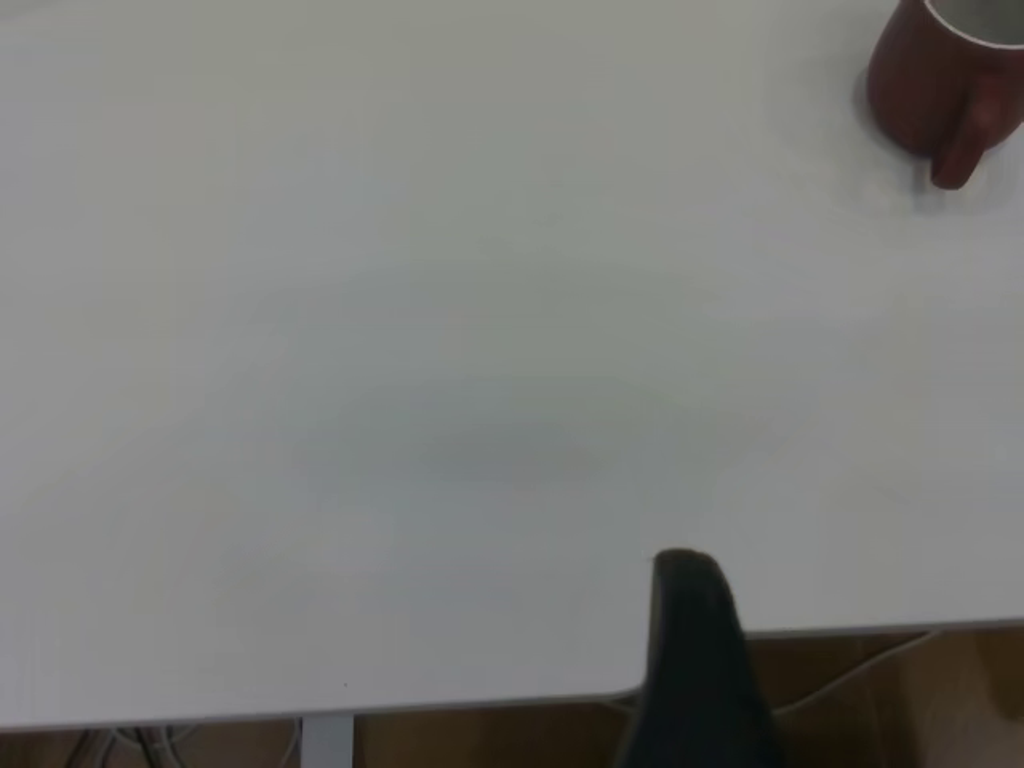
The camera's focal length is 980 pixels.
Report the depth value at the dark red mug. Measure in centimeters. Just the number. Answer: 52.2
